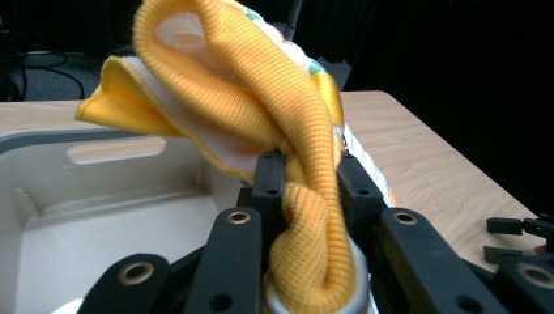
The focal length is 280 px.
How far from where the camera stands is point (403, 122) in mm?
604

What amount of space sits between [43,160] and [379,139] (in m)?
0.489

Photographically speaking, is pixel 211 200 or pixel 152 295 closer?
pixel 152 295

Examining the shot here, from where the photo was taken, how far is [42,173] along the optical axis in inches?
9.66

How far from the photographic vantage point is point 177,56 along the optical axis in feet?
0.323

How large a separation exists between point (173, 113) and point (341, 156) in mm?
71

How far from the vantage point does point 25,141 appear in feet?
0.736

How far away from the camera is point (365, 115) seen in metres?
0.581

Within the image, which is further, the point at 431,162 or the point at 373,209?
the point at 431,162

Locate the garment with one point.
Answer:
(250, 85)

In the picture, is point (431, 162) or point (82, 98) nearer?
point (431, 162)

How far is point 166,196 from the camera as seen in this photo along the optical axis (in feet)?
1.046

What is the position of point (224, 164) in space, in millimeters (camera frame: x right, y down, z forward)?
(-24, 3, 129)

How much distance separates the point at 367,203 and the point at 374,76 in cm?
143.7

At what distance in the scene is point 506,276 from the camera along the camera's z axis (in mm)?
57

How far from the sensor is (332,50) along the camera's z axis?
2277 millimetres

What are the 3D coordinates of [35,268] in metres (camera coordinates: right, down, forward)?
(-0.201, 0.093, 0.234)

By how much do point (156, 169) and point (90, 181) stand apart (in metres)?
0.060
